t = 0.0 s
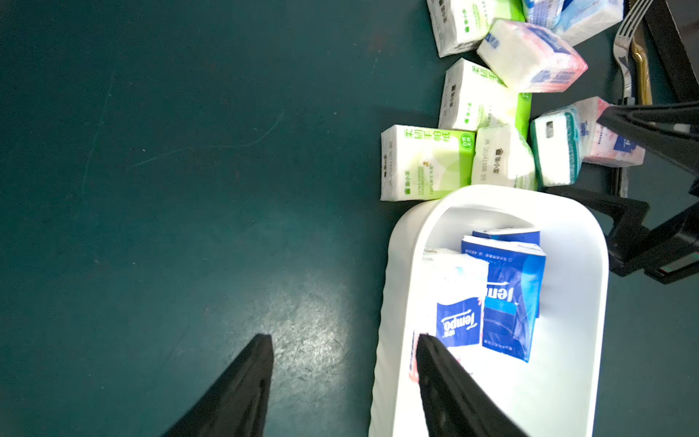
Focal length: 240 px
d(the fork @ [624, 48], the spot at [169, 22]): 43.7 cm.
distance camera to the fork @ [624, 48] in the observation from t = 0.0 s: 26.6 cm.
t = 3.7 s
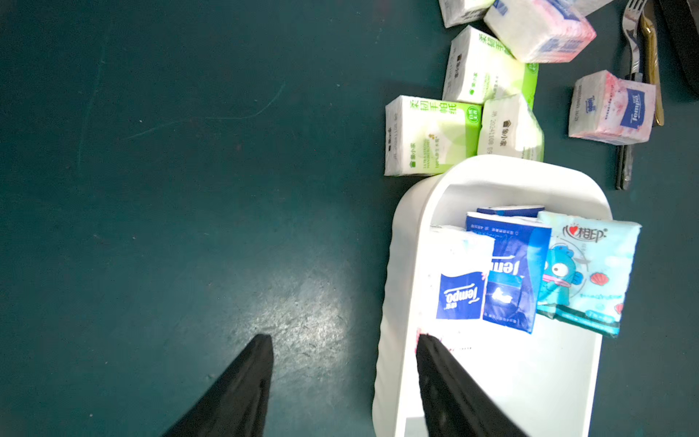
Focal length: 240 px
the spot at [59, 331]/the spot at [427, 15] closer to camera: The spot at [59, 331].
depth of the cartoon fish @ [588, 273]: 16.2 cm.
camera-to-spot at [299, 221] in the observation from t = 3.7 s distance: 18.4 cm.
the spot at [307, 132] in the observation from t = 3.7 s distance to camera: 18.2 cm.
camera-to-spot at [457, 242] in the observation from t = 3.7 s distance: 15.3 cm.
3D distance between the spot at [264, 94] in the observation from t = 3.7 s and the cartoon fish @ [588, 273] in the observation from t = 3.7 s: 24.9 cm.
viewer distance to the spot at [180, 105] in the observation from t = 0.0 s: 16.7 cm.
